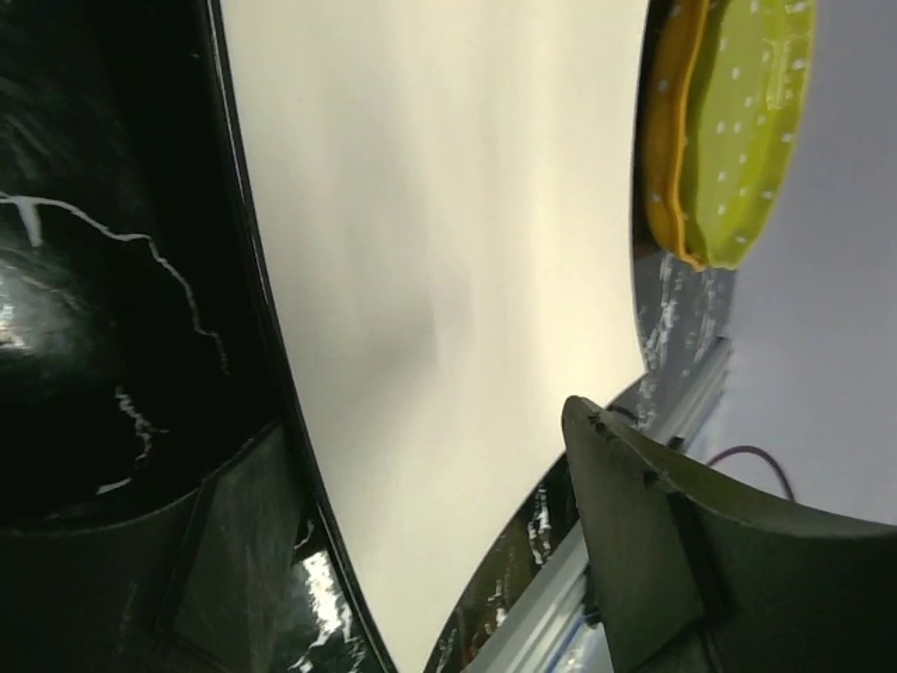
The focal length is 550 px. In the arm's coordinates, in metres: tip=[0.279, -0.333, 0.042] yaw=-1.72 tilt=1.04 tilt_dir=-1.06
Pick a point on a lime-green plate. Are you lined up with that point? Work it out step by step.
Lime-green plate: at (751, 70)
Going straight down, the gripper lands at: (373, 389)
Gap right in the image ≈ 0.314 m
Gap up in the image ≈ 0.128 m
Image right, in the arm's axes = (cos(yaw), sin(yaw)) = (cos(-1.72), sin(-1.72)) = (-0.149, -0.989)
Image up, in the arm's axes = (-sin(yaw), cos(yaw)) = (0.989, -0.149)
Move = gap right × image right + gap up × image up = 0.314 × (-0.149, -0.989) + 0.128 × (0.989, -0.149) = (0.080, -0.330) m
Target = tip + move = (0.279, -0.333) + (0.080, -0.330) = (0.359, -0.663) m
Length of the move = √(0.080² + (-0.330)²) = 0.340 m
Lined up (within 0.02 m)? 0.340 ≥ 0.02, so no
